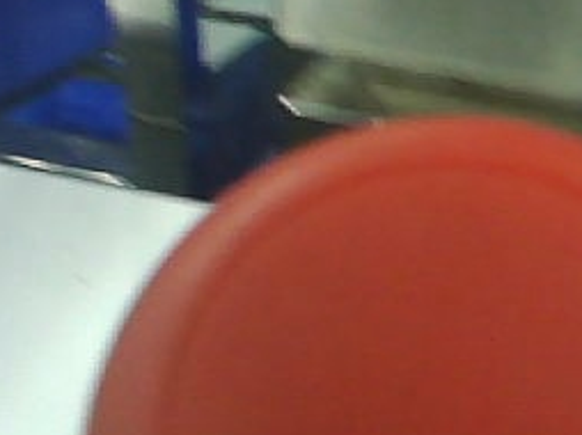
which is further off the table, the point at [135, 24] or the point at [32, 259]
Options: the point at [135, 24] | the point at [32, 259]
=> the point at [135, 24]
